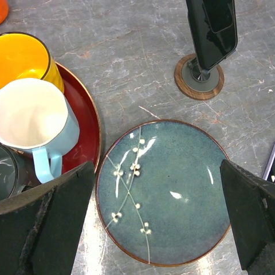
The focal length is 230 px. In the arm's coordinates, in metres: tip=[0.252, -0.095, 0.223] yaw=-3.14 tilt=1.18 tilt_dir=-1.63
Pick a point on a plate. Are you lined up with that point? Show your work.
Plate: pixel (170, 226)
Going straight down, the gripper lands at: (140, 189)
Offset right in the image ≈ 0.047 m
Offset up in the image ≈ -0.054 m
Image right, in the arm's axes = (cos(yaw), sin(yaw)) = (cos(-3.14), sin(-3.14)) = (-1.000, -0.002)
Image up, in the arm's axes = (-sin(yaw), cos(yaw)) = (0.002, -1.000)
Move = offset right · image right + offset up · image up = 0.047 · (-1.000, -0.002) + (-0.054) · (0.002, -1.000) = (-0.047, 0.054) m
Goal = tip + move = (0.252, -0.095) + (-0.047, 0.054) = (0.205, -0.041) m
Distance to move = √((-0.047)² + 0.054²) = 0.072 m
Lined up (within 0.02 m)? 0.072 ≥ 0.02, so no
